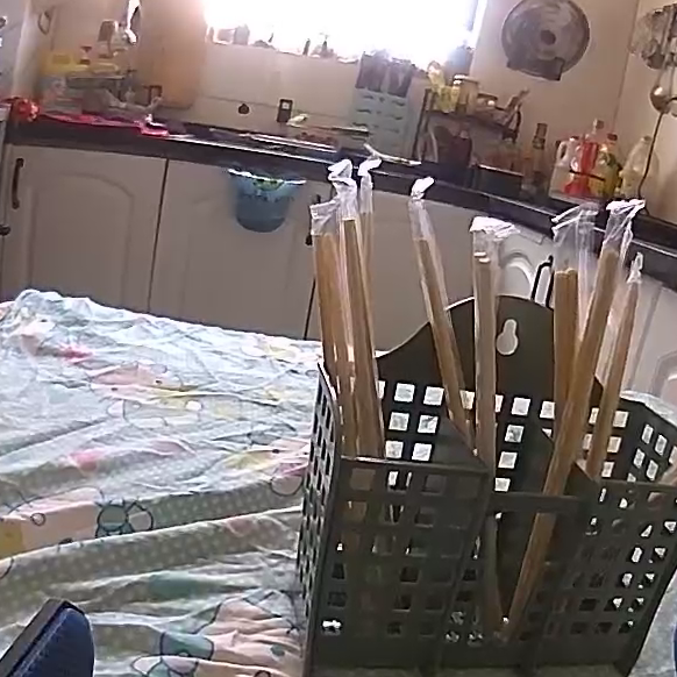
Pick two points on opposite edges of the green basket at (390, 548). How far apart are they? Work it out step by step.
Actual span ≈ 17.4 cm
Edges: (504, 297), (504, 665)
Span in the image = 665 − 297 = 368 px
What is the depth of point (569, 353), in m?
0.30
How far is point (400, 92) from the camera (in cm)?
212.8
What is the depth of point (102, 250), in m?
1.66
